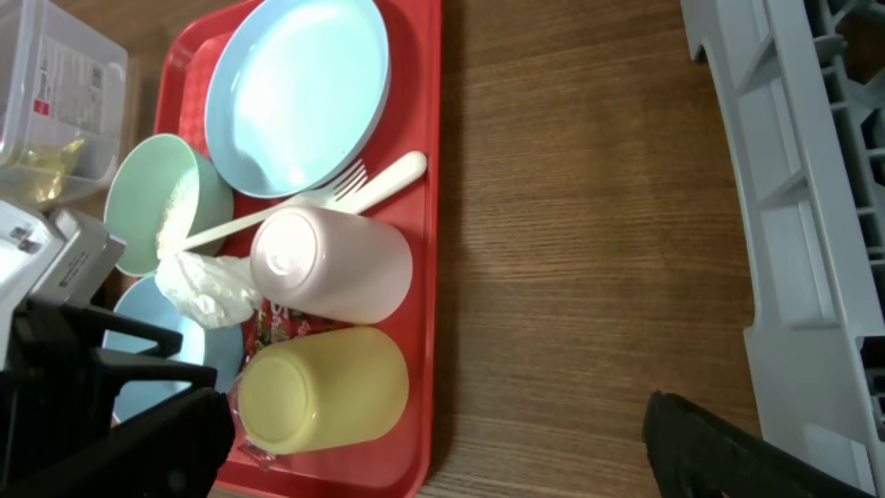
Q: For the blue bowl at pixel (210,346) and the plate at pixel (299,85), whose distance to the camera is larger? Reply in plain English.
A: It's the plate.
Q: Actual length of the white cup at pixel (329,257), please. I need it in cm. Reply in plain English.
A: close to 10.0 cm
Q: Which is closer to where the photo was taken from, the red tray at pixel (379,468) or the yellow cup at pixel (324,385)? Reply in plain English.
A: The closer one is the yellow cup.
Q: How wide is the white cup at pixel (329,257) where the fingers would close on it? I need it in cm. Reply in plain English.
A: Around 6.3 cm, I'd say.
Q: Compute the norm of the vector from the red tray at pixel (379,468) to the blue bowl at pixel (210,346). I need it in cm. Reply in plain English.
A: My estimate is 14.5 cm.
